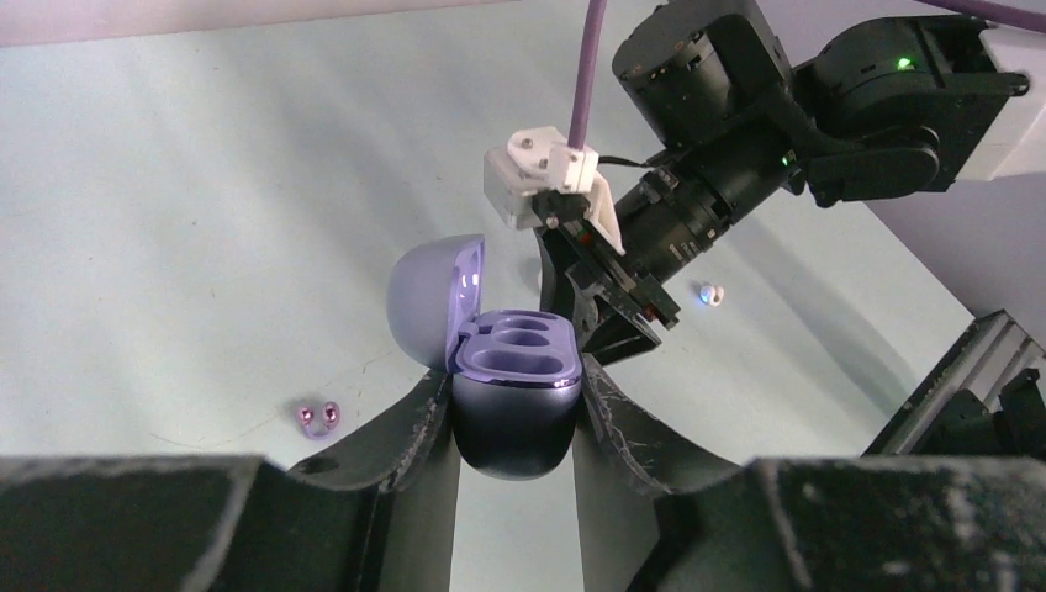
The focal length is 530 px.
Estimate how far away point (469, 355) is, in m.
0.11
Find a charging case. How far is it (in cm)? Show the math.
Location: (506, 350)
Opposite edges: (431, 242), (558, 462)
Span in pixels = √((558 − 431)² + (462 − 242)²) = 254 px
Real span ≈ 5.6 cm
Depth = focal length × real span / span in pixels = 530 × 5.6 / 254 = 11.7 cm
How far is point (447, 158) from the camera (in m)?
0.55
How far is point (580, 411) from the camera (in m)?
0.12
